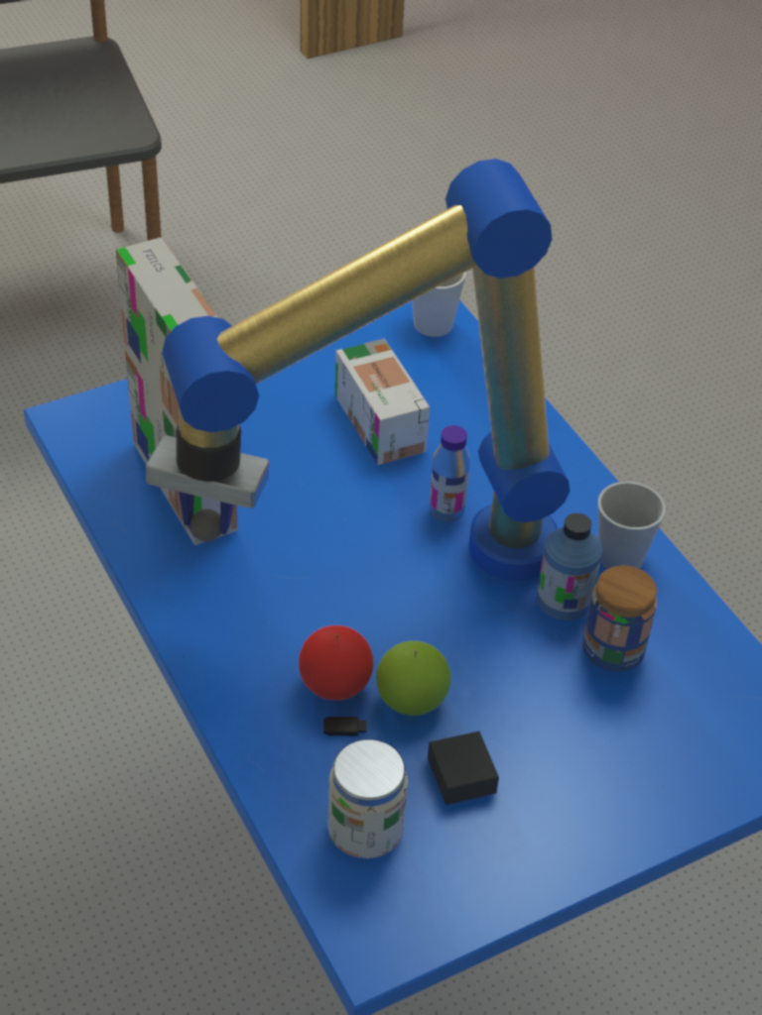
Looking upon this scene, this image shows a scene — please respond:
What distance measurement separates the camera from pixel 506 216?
1514mm

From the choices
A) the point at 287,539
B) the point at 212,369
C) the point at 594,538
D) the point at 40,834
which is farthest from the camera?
the point at 40,834

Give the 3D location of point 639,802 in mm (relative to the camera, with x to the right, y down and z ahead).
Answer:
(266, 304, 1688)

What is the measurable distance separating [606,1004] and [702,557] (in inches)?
35.97

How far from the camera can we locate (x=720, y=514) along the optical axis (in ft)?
9.956

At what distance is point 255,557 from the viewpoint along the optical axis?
6.249 feet

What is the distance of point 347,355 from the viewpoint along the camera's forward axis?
2.047 metres

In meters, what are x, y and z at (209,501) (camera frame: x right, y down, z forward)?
(-0.196, -0.007, 1.875)

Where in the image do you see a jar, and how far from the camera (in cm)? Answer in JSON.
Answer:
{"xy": [367, 799], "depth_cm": 155.4}

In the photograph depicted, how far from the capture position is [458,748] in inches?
66.50

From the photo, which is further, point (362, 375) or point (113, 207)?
point (113, 207)

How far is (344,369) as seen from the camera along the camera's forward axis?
204.0 cm

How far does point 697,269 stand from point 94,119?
52.64 inches

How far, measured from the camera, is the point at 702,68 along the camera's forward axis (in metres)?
4.145

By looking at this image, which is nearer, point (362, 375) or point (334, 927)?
point (334, 927)

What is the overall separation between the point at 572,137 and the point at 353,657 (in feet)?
8.089

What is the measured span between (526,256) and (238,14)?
9.593 ft

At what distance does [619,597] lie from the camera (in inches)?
68.50
